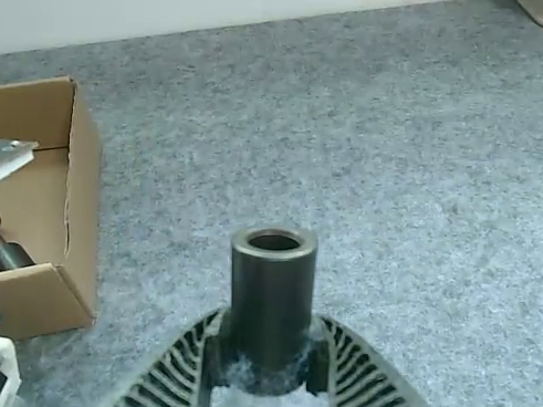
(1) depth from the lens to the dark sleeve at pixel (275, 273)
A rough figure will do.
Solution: 0.10 m.
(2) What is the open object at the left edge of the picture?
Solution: It is a brown cardboard box.
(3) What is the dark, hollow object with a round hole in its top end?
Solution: It is a dark metal sleeve, like a short piece of tube.
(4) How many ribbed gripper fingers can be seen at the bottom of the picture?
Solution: There are two ribbed gripper fingers.
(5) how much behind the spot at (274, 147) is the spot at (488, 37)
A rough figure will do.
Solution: 0.08 m.
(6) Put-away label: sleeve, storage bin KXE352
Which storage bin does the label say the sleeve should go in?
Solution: Bin KXE352
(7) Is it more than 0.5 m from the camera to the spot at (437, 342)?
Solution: No.
